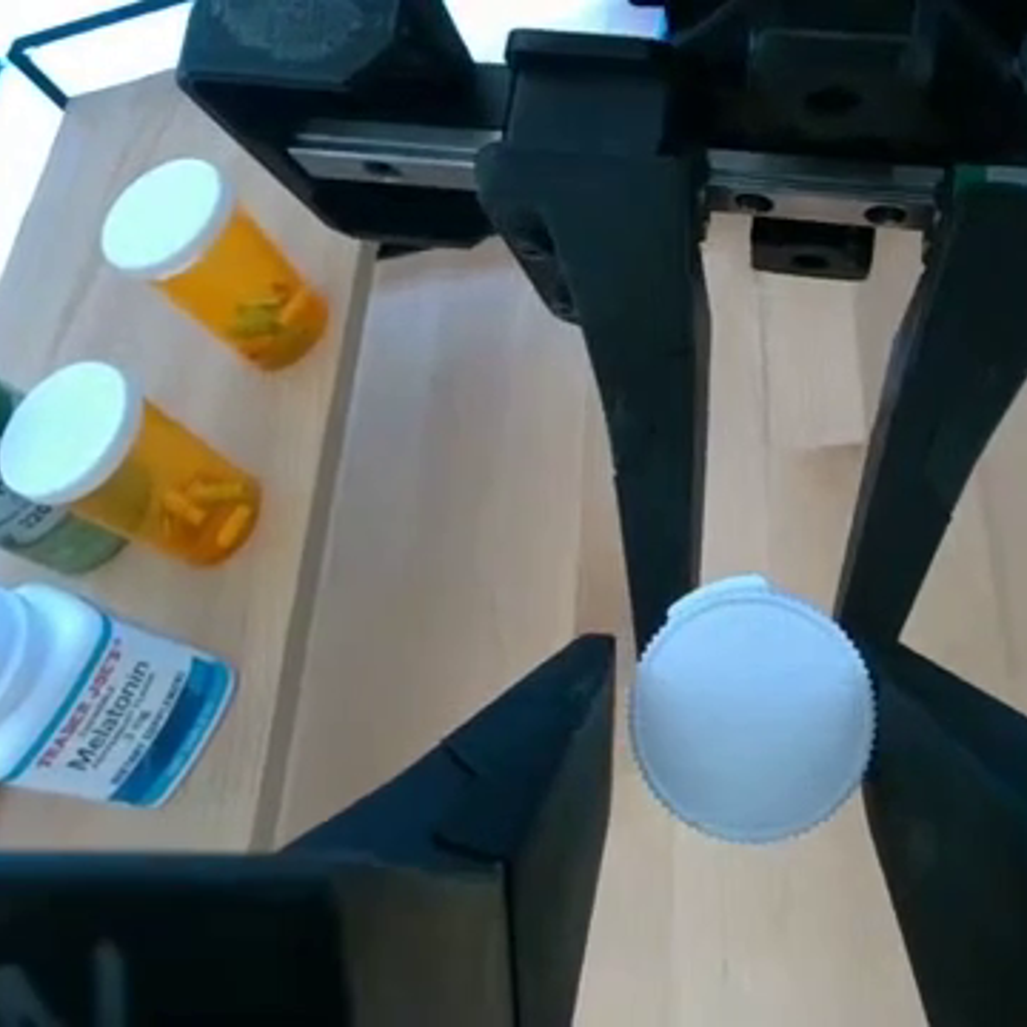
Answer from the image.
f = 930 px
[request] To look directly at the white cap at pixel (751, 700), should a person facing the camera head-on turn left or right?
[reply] left
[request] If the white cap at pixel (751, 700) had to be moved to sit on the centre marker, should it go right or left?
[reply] left
